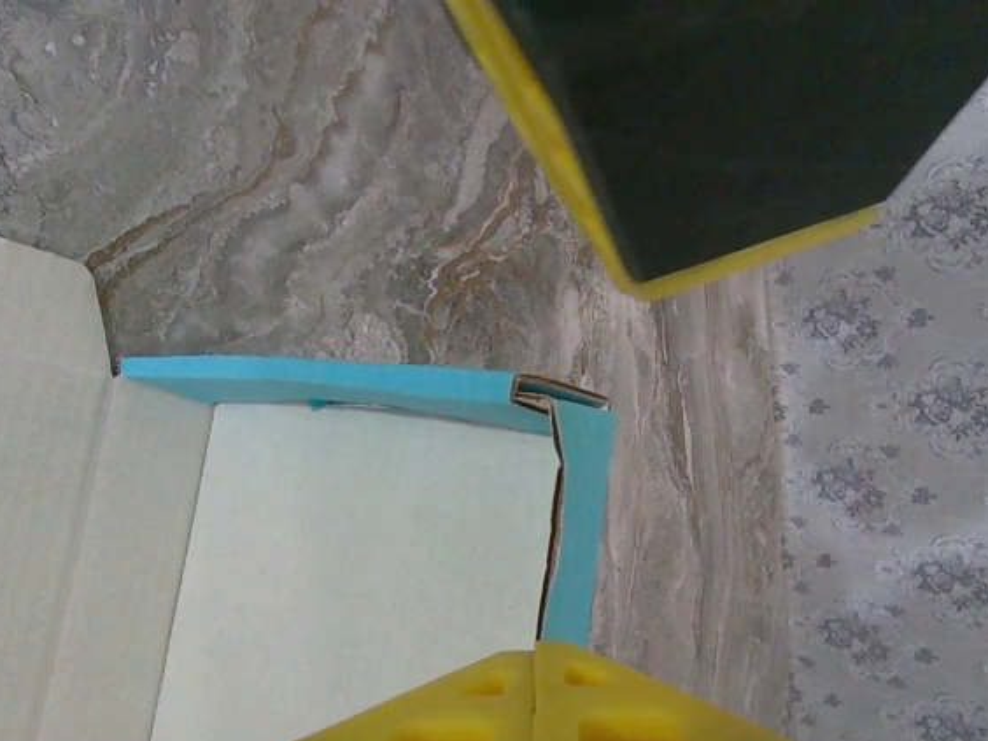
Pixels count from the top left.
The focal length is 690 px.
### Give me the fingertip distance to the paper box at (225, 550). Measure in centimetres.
11.6 centimeters

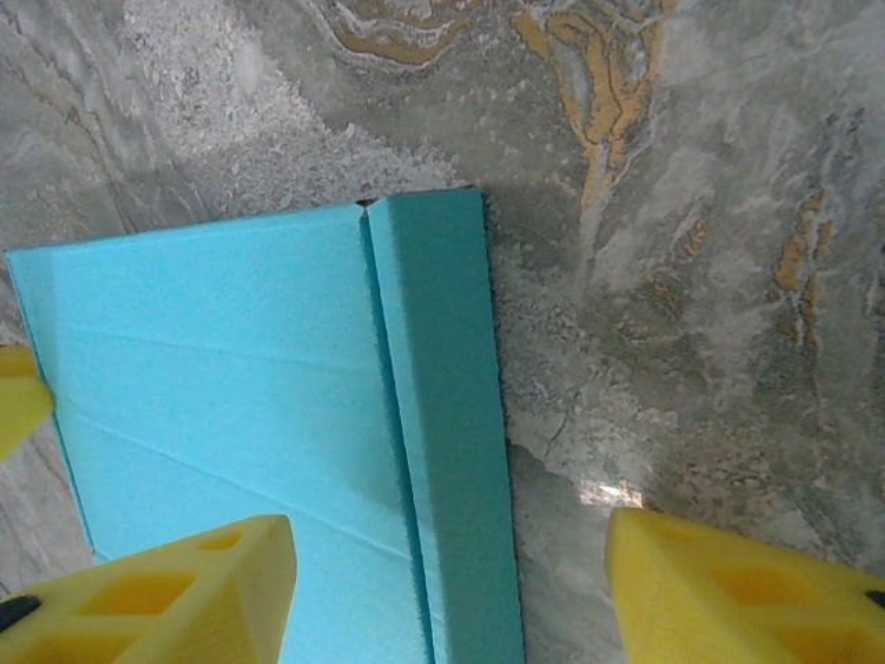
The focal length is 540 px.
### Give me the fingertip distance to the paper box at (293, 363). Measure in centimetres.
4.4 centimeters

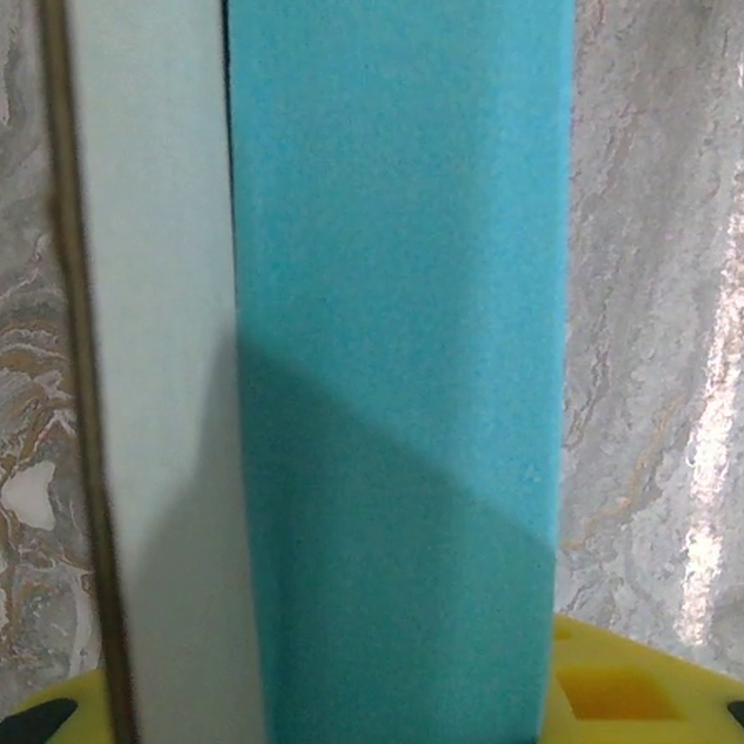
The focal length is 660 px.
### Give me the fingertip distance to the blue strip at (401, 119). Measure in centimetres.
7.0 centimeters

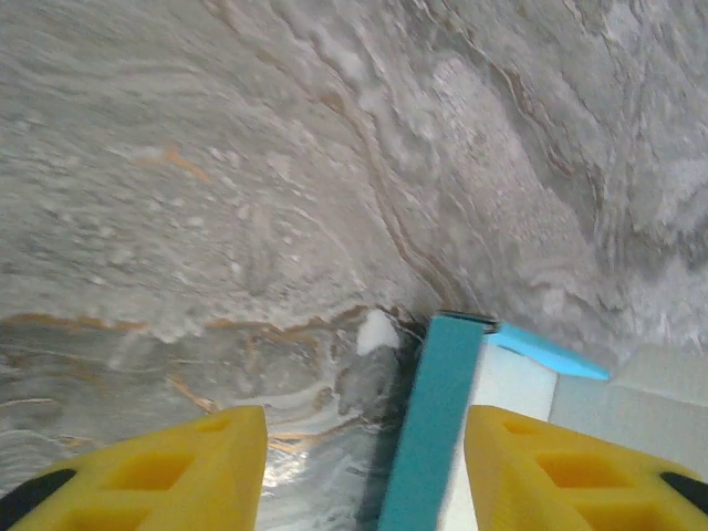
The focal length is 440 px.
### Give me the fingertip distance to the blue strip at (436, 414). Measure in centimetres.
7.8 centimeters

